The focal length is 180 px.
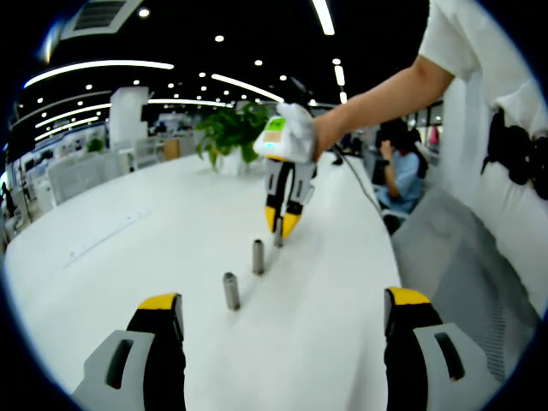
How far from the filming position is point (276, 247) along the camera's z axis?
319mm

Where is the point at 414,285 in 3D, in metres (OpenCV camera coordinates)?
(0.231, 0.131, 0.228)

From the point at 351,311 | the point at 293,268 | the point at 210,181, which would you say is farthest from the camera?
the point at 210,181

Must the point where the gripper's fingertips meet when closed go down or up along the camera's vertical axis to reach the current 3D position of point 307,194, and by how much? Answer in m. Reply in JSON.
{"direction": "up", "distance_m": 0.080}

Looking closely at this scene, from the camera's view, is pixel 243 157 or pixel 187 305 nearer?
pixel 187 305

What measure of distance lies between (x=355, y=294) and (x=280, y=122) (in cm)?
25.4

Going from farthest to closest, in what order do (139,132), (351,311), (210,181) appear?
(139,132)
(210,181)
(351,311)

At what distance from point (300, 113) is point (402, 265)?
0.325 m

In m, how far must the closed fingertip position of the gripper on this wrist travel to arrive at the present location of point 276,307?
0.111

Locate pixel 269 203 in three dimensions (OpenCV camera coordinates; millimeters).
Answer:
(-18, -10, 304)

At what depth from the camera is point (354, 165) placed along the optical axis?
1.193 meters

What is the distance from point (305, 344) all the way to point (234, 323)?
85 millimetres

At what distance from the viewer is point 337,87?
4.462 metres

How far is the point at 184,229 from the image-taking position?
34.3cm

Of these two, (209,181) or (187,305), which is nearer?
(187,305)

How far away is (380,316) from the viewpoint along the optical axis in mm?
185

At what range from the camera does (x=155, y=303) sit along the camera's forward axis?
7.0cm

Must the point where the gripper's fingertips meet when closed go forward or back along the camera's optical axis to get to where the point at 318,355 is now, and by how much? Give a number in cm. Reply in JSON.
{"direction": "forward", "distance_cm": 2.8}

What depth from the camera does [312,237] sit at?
1.167 feet

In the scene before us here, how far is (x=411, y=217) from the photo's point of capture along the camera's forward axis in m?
0.328

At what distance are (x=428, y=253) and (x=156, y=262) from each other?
473 millimetres

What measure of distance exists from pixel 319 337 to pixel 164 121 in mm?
6138

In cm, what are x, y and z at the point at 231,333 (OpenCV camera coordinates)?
(-5.4, 13.9, 16.4)

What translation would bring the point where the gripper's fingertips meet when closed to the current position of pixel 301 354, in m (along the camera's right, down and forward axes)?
(0.019, 0.094, 0.031)

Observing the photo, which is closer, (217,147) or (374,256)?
(374,256)

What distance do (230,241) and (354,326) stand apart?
25.1cm

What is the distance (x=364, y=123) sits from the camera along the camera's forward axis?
25.8cm
